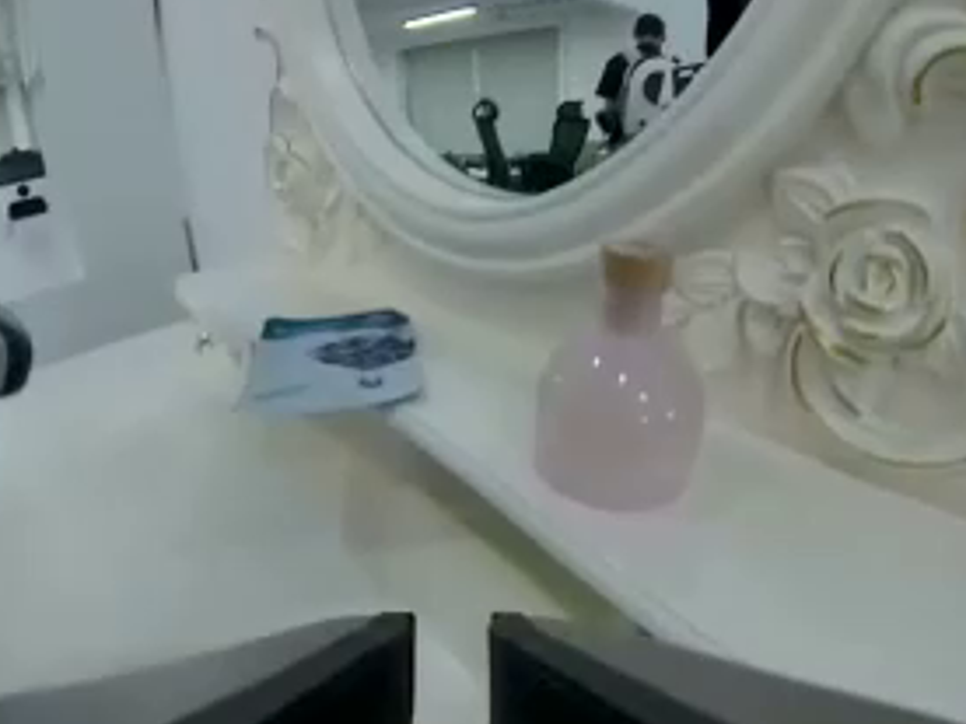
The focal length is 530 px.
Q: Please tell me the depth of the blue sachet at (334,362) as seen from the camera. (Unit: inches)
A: 13.7
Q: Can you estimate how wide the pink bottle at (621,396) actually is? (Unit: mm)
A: 69
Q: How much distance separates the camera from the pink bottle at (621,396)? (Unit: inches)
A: 8.3
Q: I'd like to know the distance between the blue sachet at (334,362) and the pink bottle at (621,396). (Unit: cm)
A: 20.2
